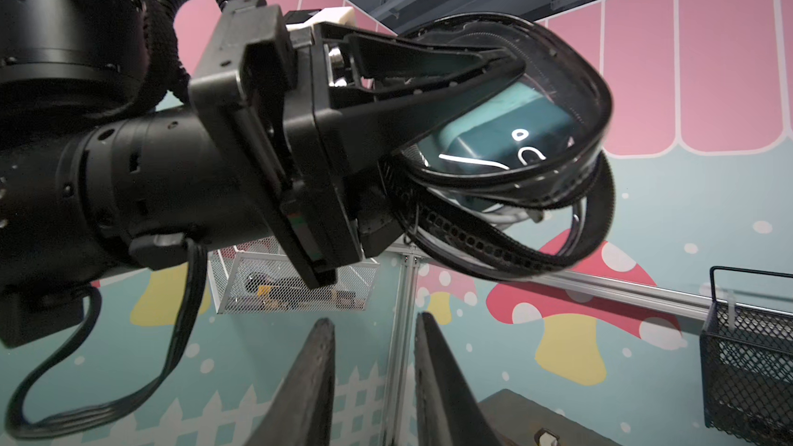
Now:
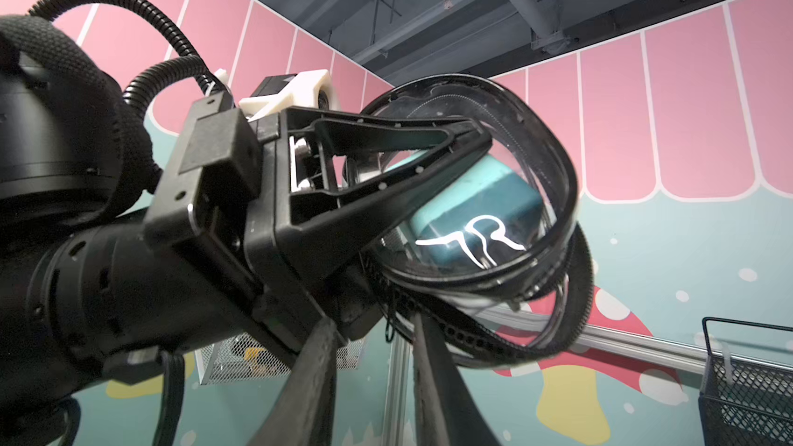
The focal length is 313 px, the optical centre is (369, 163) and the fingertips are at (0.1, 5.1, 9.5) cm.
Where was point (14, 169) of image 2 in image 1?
[34, 52]
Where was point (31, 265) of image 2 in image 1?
[59, 147]
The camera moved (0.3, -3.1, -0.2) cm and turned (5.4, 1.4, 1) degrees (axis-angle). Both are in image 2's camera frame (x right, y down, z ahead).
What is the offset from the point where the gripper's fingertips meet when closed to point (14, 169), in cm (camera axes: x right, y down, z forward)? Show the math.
Same point in image 1: (34, 52)
Lens distortion: small, but non-square pixels can throw off triangulation
Estimated depth ≈ 11.0 cm
Right of the camera = (x - centre x) * depth / focal length = (14 - 369) * 11.0 / 313 = -12.5 cm
Down from the camera = (y - centre y) * depth / focal length = (169 - 163) * 11.0 / 313 = 0.2 cm
From the fingertips = (right, down, depth) - fingertips = (-12.5, 0.2, 11.0) - (0.1, 5.1, 9.5) = (-12.6, -4.9, 1.5) cm
Between the fingers? no
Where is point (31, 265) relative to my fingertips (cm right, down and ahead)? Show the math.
Same point in image 1: (59, 147)
Lens distortion: small, but non-square pixels can throw off triangulation
Estimated depth ≈ 10.8 cm
Right of the camera ≈ -11.7 cm
Down from the camera ≈ 3.3 cm
From the fingertips = (right, down, depth) - fingertips = (-11.7, 3.3, 10.8) - (0.1, 5.1, 9.5) = (-11.8, -1.8, 1.3) cm
Between the fingers? no
